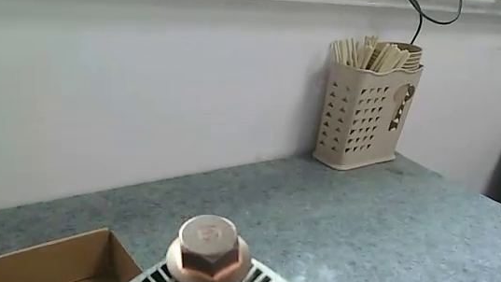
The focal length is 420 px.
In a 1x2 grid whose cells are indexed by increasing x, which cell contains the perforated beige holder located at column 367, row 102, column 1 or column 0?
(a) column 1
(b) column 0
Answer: (a) column 1
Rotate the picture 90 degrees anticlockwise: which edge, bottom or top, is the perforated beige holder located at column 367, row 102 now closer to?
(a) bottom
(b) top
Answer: (b) top
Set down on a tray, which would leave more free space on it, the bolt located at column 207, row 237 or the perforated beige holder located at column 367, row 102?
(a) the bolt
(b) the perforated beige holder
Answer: (a) the bolt
